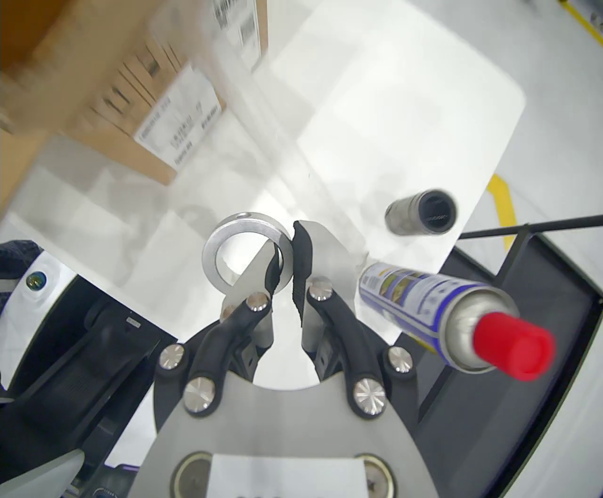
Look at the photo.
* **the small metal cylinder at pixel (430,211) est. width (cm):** 5
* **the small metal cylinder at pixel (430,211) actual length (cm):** 8
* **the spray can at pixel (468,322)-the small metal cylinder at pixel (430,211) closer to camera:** spray can
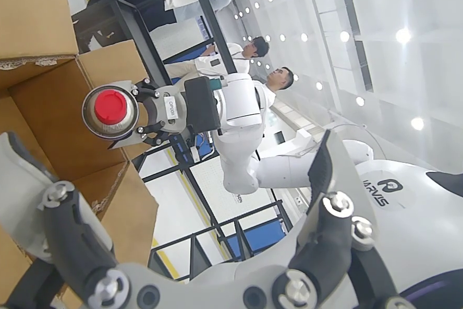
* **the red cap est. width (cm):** 3
